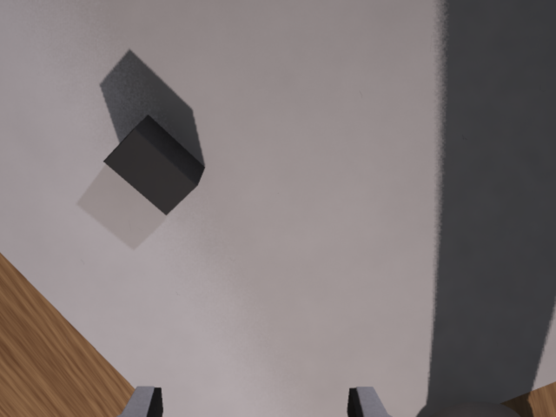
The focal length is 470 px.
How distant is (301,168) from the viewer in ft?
0.895

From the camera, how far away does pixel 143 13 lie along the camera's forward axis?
238mm

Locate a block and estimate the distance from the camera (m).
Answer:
(155,165), 0.241 m

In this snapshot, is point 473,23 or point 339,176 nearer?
point 473,23

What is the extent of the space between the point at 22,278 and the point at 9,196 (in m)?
0.059

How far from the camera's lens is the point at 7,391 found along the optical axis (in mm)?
348

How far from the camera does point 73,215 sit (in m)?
0.285

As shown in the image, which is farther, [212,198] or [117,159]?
[212,198]

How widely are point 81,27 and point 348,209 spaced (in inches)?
6.99

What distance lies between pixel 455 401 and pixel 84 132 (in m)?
0.315

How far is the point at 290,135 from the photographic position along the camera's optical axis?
0.868 feet

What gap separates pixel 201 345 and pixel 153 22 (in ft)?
0.691

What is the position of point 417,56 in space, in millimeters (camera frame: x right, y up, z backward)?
(73, 79, -247)

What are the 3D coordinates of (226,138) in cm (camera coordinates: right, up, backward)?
(-2.9, 4.0, -26.5)

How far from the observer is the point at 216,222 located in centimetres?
28.7

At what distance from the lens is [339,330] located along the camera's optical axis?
1.056ft

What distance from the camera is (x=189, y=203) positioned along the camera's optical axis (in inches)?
11.11
